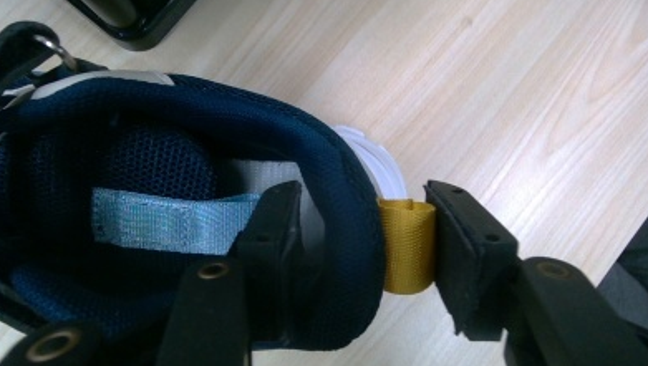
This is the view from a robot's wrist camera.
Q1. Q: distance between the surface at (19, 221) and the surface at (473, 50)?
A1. 21.1 cm

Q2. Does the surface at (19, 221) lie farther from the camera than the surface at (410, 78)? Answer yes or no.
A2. no

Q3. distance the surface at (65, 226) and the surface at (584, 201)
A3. 24.6 cm

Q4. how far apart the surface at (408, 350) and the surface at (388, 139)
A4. 10.9 cm

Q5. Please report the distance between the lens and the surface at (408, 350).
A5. 18.4 cm

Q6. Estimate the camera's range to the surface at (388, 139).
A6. 18.1 cm

